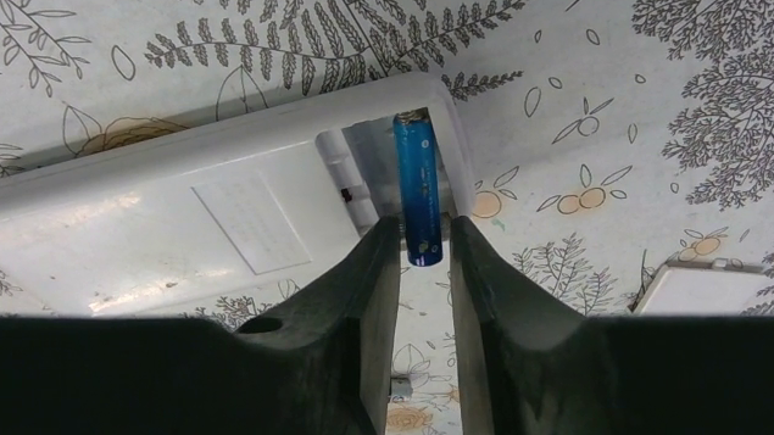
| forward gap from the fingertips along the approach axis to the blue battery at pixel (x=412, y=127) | 0.010m |
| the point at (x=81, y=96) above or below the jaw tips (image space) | above |
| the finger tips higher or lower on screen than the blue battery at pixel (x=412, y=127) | lower |
